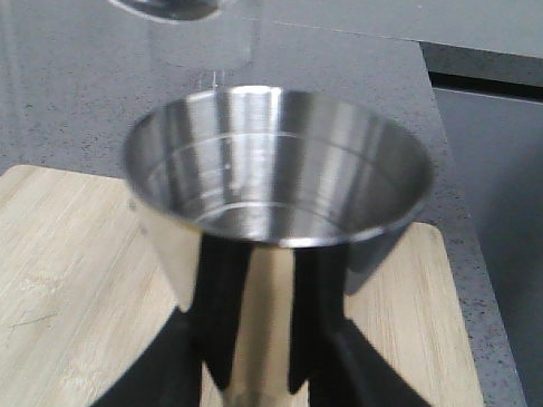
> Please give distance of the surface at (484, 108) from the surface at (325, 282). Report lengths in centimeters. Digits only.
78
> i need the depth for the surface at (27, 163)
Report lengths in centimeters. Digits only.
40
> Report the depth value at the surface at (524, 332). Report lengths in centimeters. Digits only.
103
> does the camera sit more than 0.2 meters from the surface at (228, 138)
no
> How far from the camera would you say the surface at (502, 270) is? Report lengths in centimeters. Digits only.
95
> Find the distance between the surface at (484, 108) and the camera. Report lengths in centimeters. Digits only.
78
